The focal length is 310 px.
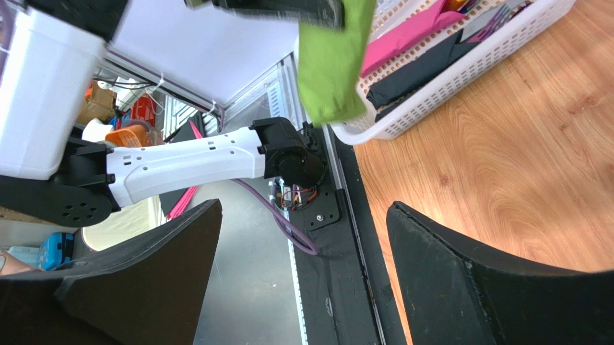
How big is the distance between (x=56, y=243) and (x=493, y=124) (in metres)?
4.12

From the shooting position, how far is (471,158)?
0.41m

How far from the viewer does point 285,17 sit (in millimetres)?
178

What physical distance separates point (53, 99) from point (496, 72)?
50.9 cm

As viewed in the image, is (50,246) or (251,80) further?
(50,246)

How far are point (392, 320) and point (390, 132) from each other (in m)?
0.26

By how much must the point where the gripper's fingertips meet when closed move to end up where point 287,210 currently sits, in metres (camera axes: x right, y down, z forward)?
(-0.029, 0.056, 0.429)

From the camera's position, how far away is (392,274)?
16.93 inches

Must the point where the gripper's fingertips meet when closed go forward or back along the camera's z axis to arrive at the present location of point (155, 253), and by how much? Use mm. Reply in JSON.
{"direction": "back", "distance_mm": 61}

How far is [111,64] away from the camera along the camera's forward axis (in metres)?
0.63

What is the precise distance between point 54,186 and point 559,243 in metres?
0.54

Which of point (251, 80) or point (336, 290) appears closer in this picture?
point (336, 290)

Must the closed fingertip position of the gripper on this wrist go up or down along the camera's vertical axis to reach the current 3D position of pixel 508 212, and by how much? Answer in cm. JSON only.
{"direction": "down", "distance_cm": 3.1}

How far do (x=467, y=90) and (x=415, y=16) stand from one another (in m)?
0.16

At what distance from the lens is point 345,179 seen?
52.4 cm

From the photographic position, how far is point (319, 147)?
565 millimetres

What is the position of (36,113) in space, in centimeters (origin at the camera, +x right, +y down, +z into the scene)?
(-23.9, -5.2, 27.4)

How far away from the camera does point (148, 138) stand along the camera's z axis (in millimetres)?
2485

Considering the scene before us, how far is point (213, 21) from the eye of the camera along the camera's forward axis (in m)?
0.62

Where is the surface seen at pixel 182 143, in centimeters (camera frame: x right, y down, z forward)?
(-16.4, -3.9, 42.0)

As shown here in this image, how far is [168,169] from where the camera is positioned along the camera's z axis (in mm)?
391

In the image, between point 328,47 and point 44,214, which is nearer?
point 328,47

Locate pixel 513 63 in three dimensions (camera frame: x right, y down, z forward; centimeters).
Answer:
(27.8, -14.4, 40.5)

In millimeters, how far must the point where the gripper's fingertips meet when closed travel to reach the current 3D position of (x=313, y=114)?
76

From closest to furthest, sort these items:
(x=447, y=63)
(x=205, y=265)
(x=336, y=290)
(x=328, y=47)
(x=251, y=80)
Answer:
1. (x=205, y=265)
2. (x=328, y=47)
3. (x=447, y=63)
4. (x=336, y=290)
5. (x=251, y=80)

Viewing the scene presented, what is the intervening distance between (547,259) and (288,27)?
23.71 inches

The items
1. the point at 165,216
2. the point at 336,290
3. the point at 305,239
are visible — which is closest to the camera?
the point at 336,290
